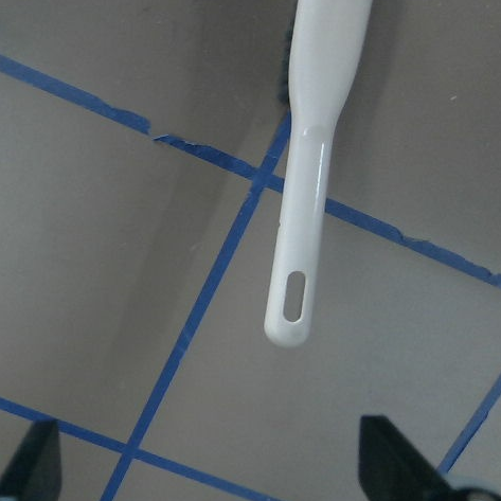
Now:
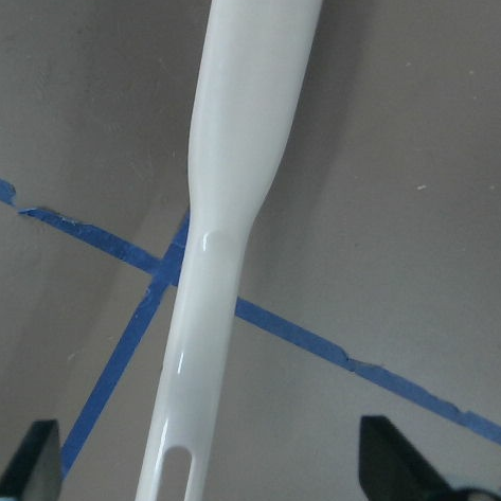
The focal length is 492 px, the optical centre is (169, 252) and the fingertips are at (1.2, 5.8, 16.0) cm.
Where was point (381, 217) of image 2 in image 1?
[424, 123]
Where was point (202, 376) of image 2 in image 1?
[310, 227]
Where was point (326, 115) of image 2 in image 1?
[380, 47]
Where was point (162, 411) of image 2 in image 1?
[284, 249]
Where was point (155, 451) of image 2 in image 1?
[280, 276]
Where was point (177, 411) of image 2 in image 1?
[295, 248]
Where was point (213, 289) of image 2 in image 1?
[312, 169]
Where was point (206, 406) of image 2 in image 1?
[313, 246]
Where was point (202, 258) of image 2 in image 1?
[305, 146]
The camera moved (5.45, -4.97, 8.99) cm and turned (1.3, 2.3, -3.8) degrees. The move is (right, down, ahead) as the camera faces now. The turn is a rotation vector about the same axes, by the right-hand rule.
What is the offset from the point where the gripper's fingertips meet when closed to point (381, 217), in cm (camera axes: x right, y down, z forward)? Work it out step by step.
Match in image 1: (424, 123)
Lens distortion: small
Without the rotation = (424, 123) rotated by (-1.3, -2.3, 3.8) degrees = (406, 153)
Parallax in y = 153 - 217 = -64 px
Pixels from centre = 153 - 252 = -99 px
Depth = (focal length * move down - pixels from centre * move ahead) / parallax = (492 * (-4.97) - (-99) * 8.99) / (-64) = (-2445.24 - (-890.01)) / (-64) = -1555.23 / (-64) = 24.3 cm
Right of the camera = (x - centre x) * depth / focal length = (381 - 169) * 24.3 / 492 = 10.5 cm
Down from the camera = (y - centre y) * depth / focal length = (217 - 252) * 24.3 / 492 = -1.7 cm
Offset = (right, down, depth) - fingertips = (10.5, -1.7, 24.3) - (1.2, 5.8, 16.0) = (9.3, -7.5, 8.3) cm
If I closed now, would that point be between the fingertips? no
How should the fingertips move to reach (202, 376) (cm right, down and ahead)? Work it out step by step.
Match in image 1: (310, 227)
Lens distortion: small
Without the rotation = (310, 227) rotated by (-1.3, -2.3, 3.8) degrees = (290, 247)
Parallax in y = 247 - 376 = -129 px
Pixels from centre = 247 - 252 = -5 px
Depth = (focal length * move down - pixels from centre * move ahead) / parallax = (492 * (-4.97) - (-5) * 8.99) / (-129) = (-2445.24 - (-44.95)) / (-129) = -2400.29 / (-129) = 18.6 cm
Right of the camera = (x - centre x) * depth / focal length = (202 - 169) * 18.6 / 492 = 1.2 cm
Down from the camera = (y - centre y) * depth / focal length = (376 - 252) * 18.6 / 492 = 4.7 cm
Offset = (right, down, depth) - fingertips = (1.2, 4.7, 18.6) - (1.2, 5.8, 16.0) = (0.0, -1.1, 2.6) cm
If I closed now, would that point be between the fingertips? no
